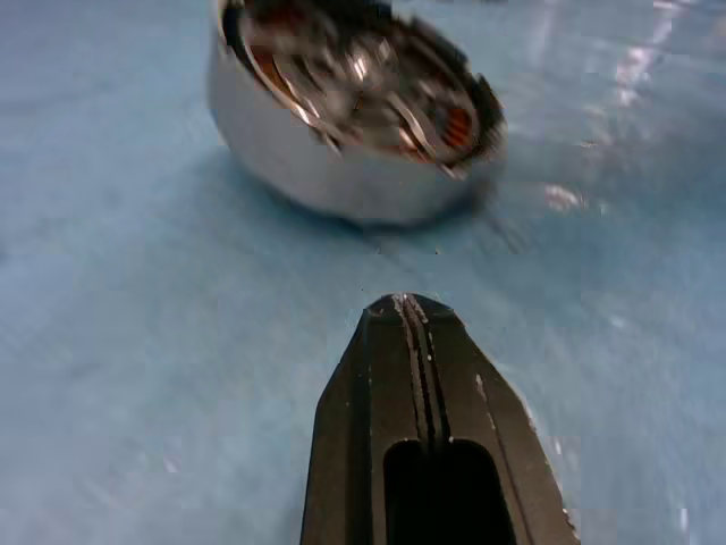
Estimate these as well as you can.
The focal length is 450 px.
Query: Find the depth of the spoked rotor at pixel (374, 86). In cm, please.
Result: 15.0
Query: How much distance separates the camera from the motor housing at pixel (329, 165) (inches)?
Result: 4.9
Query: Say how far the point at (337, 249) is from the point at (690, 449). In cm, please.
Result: 10.9
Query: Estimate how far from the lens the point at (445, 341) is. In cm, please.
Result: 7.7
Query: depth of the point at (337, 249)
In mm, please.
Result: 147
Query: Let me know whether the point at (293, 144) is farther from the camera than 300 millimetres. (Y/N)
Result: N
